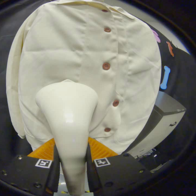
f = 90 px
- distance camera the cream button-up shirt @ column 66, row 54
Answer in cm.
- About 13.4 centimetres.
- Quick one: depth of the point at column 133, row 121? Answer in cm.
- About 21.9 centimetres.
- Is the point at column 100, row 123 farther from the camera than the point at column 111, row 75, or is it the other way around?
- The point at column 100, row 123.
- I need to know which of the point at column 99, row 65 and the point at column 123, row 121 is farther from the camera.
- The point at column 123, row 121.
